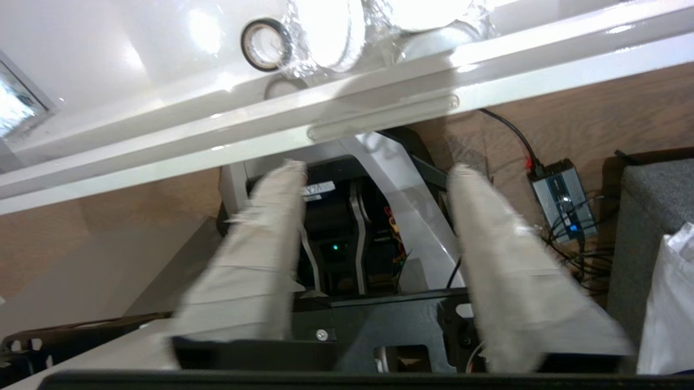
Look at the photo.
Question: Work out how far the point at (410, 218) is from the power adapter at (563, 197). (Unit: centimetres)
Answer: 44.5

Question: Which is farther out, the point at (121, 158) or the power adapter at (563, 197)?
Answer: power adapter at (563, 197)

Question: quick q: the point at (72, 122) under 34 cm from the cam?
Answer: no

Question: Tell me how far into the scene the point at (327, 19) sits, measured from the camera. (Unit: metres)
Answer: 0.307

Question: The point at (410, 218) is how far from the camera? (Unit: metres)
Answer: 0.722

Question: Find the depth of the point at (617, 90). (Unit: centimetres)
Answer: 78.7

